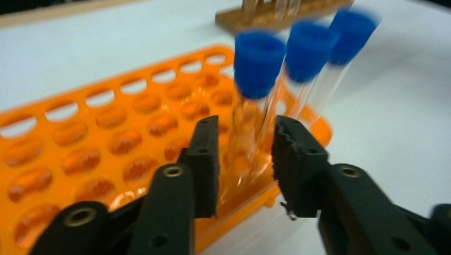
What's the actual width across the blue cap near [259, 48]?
1.4cm
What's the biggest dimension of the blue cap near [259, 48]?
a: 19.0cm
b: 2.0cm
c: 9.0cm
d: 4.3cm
b: 2.0cm
